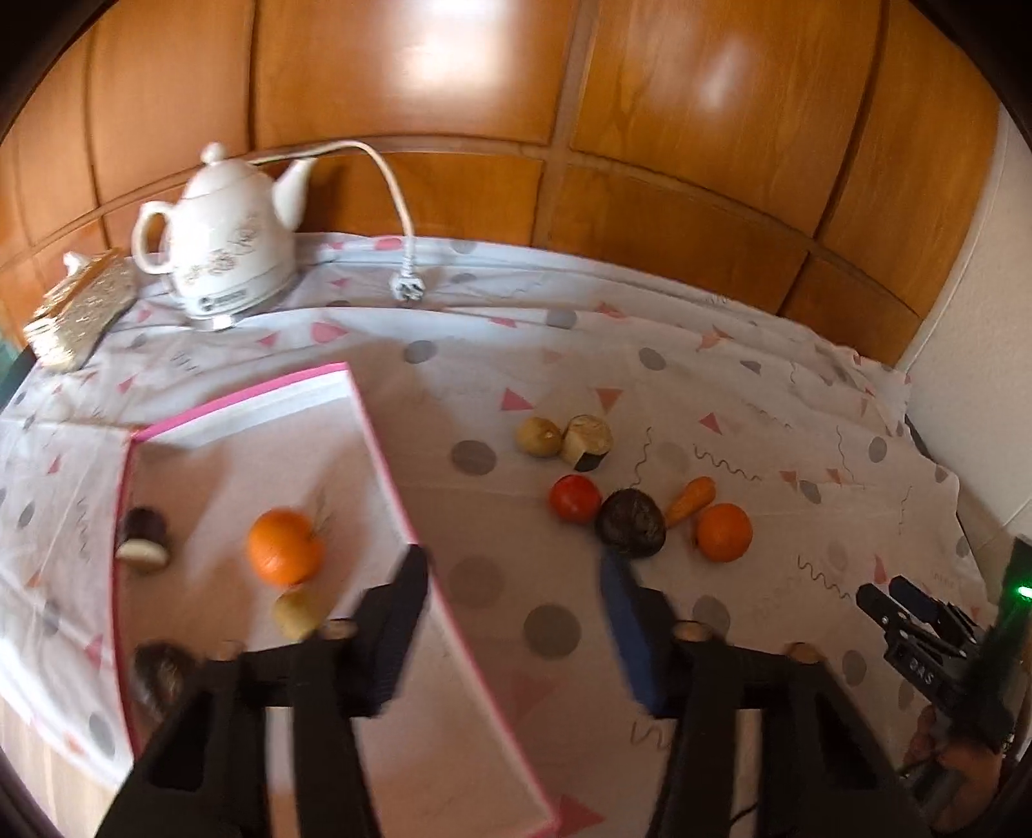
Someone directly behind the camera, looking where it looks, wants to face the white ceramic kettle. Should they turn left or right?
left
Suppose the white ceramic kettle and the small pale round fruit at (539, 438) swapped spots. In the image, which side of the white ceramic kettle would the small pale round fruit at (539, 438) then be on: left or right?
left
